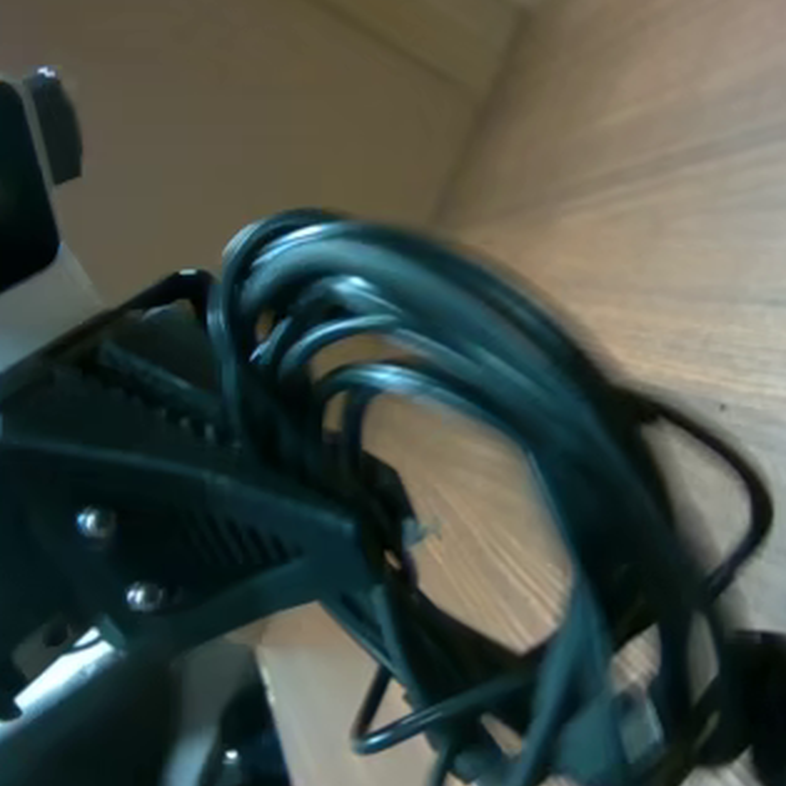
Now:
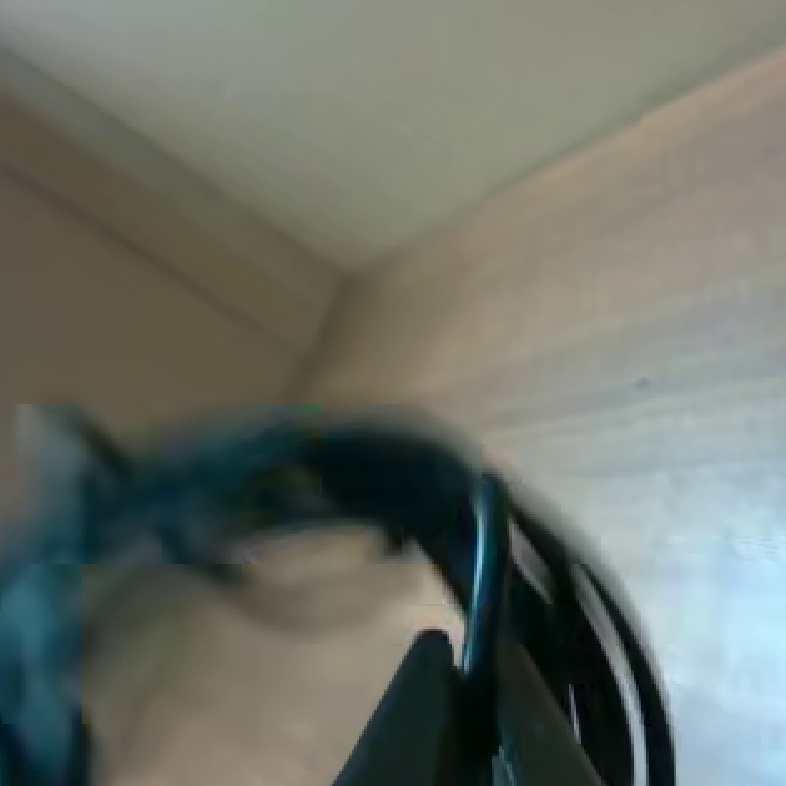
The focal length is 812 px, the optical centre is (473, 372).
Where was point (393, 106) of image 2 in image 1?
out of view
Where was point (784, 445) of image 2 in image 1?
out of view
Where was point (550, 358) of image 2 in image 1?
[746, 83]
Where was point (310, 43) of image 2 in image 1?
out of view
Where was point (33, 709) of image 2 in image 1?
on the gripper
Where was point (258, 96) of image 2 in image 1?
out of view
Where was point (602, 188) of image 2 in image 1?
out of view
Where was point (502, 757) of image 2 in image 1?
on the gripper
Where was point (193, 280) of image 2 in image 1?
[368, 25]
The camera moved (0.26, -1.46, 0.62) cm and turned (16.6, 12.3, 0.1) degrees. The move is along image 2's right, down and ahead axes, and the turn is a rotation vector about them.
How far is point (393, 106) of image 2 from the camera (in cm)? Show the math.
Match in image 1: out of view, so can't triangulate
Depth ≈ 67.0 cm
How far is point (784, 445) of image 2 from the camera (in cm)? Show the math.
Match in image 1: out of view, so can't triangulate
Depth ≈ 33.4 cm
